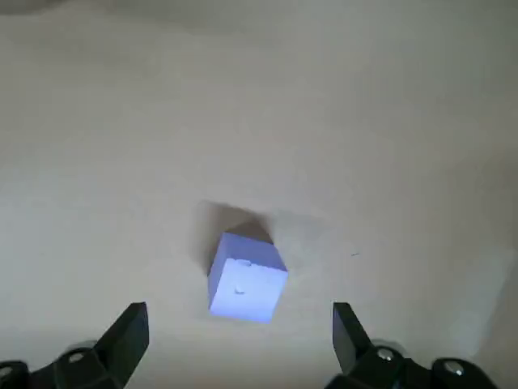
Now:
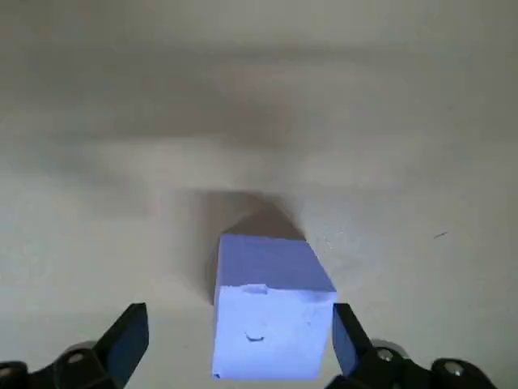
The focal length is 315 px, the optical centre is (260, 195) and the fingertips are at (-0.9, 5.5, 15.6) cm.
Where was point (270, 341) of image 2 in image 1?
[248, 294]
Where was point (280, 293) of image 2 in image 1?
[257, 267]
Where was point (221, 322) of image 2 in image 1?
[221, 280]
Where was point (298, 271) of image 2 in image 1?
[269, 259]
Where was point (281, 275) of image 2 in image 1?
[258, 258]
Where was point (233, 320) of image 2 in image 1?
[231, 278]
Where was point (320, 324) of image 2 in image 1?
[277, 289]
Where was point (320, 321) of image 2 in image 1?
[277, 287]
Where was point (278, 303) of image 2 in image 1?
[255, 273]
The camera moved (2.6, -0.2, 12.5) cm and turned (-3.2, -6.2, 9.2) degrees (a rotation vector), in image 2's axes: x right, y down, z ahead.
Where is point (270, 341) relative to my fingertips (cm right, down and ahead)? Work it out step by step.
Same point in image 1: (248, 294)
Lens distortion: small
Without the rotation = (248, 294) rotated by (3.2, 6.2, -9.2) degrees = (296, 273)
Disparity in y = 273 - 341 = -68 px
Pixels from centre = 273 - 195 = 78 px
Depth = (focal length * move down - pixels from centre * move ahead) / disparity = (315 * (-0.2) - 78 * 12.5) / (-68) = (-63 - 975) / (-68) = -1038 / (-68) = 15.3 cm
Right of the camera = (x - centre x) * depth / focal length = (270 - 260) * 15.3 / 315 = 0.5 cm
Down from the camera = (y - centre y) * depth / focal length = (341 - 195) * 15.3 / 315 = 7.1 cm
Offset = (right, down, depth) - fingertips = (0.5, 7.1, 15.3) - (-0.9, 5.5, 15.6) = (1.4, 1.6, -0.3) cm
Between the fingers? maybe
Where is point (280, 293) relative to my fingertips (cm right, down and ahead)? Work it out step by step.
Same point in image 1: (257, 267)
Lens distortion: small
Without the rotation = (257, 267) rotated by (3.2, 6.2, -9.2) degrees = (301, 246)
Disparity in y = 246 - 293 = -47 px
Pixels from centre = 246 - 195 = 51 px
Depth = (focal length * move down - pixels from centre * move ahead) / disparity = (315 * (-0.2) - 51 * 12.5) / (-47) = (-63 - 637.5) / (-47) = -700.5 / (-47) = 14.9 cm
Right of the camera = (x - centre x) * depth / focal length = (280 - 260) * 14.9 / 315 = 0.9 cm
Down from the camera = (y - centre y) * depth / focal length = (293 - 195) * 14.9 / 315 = 4.6 cm
Offset = (right, down, depth) - fingertips = (0.9, 4.6, 14.9) - (-0.9, 5.5, 15.6) = (1.8, -0.9, -0.7) cm
Between the fingers? yes
